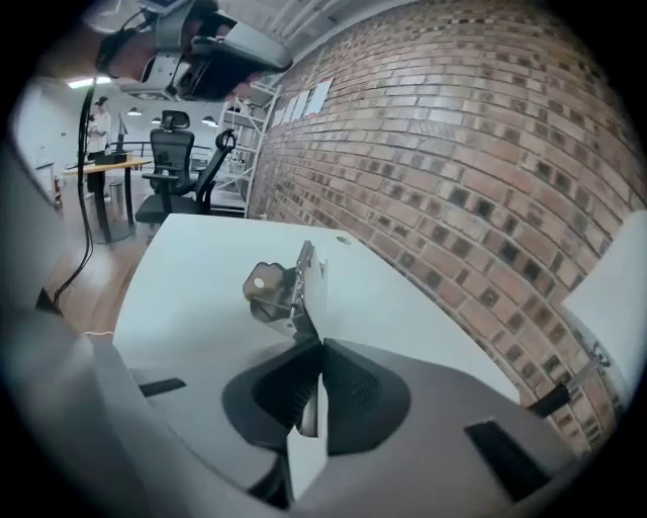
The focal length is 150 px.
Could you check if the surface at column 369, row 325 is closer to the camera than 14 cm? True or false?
False.
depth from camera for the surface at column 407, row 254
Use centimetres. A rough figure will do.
~44 cm.
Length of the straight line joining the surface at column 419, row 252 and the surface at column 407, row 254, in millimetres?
~36 mm.
